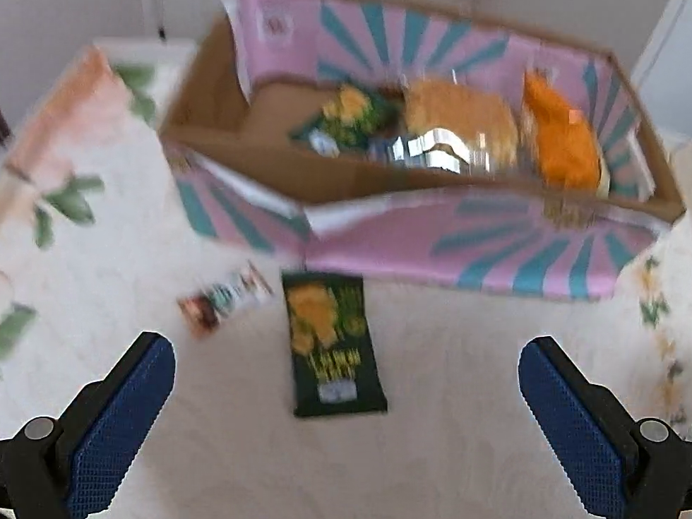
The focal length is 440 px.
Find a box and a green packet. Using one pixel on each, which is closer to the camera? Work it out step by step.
Box: pixel (236, 152), depth ~ 21.0 cm
Green packet: pixel (333, 349), depth ~ 24.5 cm
Compare the depths: 21.0 < 24.5
Answer: box
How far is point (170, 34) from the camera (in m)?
1.250
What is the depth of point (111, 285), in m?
0.261
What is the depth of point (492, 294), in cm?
28.4
